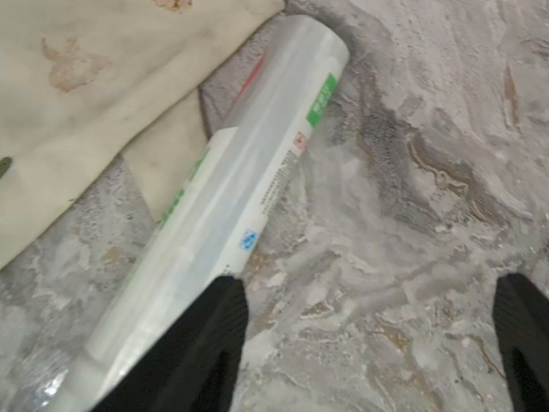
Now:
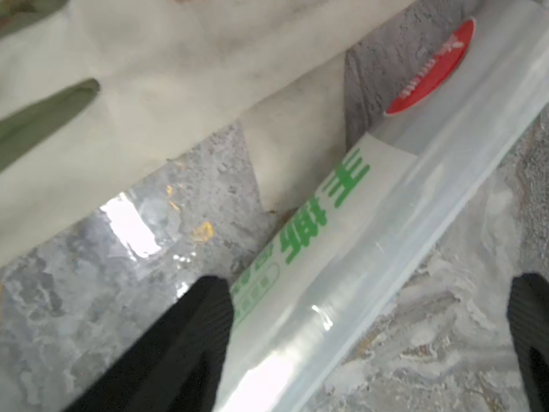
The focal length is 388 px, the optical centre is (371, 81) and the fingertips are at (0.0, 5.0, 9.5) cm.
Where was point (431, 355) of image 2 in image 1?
[328, 309]
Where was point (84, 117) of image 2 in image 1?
[1, 183]
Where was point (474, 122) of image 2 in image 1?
[284, 102]
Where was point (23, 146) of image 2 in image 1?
out of view
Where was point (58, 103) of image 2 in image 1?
out of view
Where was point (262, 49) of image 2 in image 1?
[128, 101]
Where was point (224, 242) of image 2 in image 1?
[129, 259]
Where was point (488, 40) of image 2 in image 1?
[285, 48]
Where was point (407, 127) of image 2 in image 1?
[237, 118]
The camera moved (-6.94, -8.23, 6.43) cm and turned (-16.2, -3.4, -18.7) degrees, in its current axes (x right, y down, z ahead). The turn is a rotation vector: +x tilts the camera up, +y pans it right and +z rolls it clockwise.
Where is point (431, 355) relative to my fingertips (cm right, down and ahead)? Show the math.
Same point in image 1: (328, 309)
Lens distortion: small
Without the rotation = (328, 309) rotated by (16.2, 3.4, 18.7) degrees = (308, 161)
Disparity in y = 161 − 355 = -194 px
Pixels from centre = 161 − 81 = 80 px
Depth = (focal length × move down − pixels from centre × move ahead) / disparity = (388 × (-8.23) − 80 × 6.43) / (-194) = (-3193.24 − 514.4) / (-194) = -3707.64 / (-194) = 19.1 cm
Right of the camera ≈ 3.0 cm
Down from the camera ≈ 12.7 cm
From the fingertips = (right, down, depth) − fingertips = (3.0, 12.7, 19.1) − (0.0, 5.0, 9.5) = (3.0, 7.7, 9.6) cm
If I closed now, would that point be between the fingertips? no
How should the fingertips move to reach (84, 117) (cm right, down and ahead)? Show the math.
Same point in image 1: (1, 183)
Lens distortion: small
Without the rotation = (1, 183) rotated by (16.2, 3.4, 18.7) degrees = (44, -43)
Disparity in y = -43 − 117 = -160 px
Pixels from centre = -43 − 81 = -124 px
Depth = (focal length × move down − pixels from centre × move ahead) / disparity = (388 × (-8.23) − (-124) × 6.43) / (-160) = (-3193.24 − (-797.32)) / (-160) = -2395.92 / (-160) = 15.0 cm
Right of the camera = (x − centre x) × depth / focal length = (84 − 371) × 15.0 / 388 = -11.1 cm
Down from the camera = (y − centre y) × depth / focal length = (117 − 81) × 15.0 / 388 = 1.4 cm
From the fingertips = (right, down, depth) − fingertips = (-11.1, 1.4, 15.0) − (0.0, 5.0, 9.5) = (-11.1, -3.6, 5.5) cm
If I closed now, would that point be between the fingertips? no
